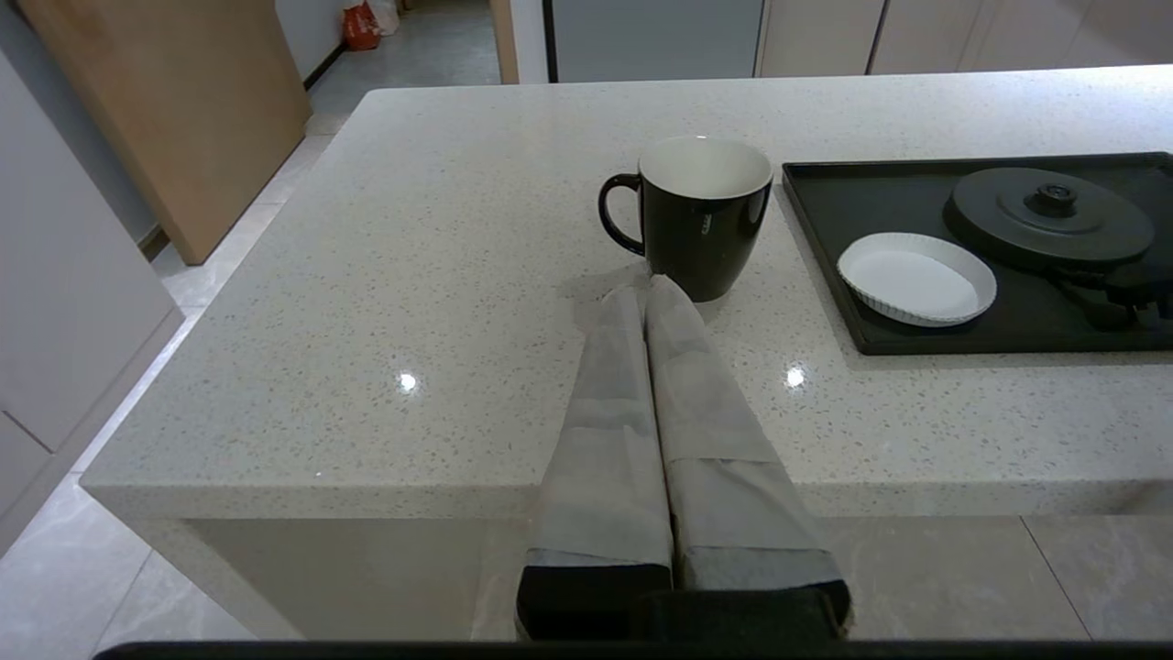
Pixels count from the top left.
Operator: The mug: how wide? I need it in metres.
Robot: 0.098 meters
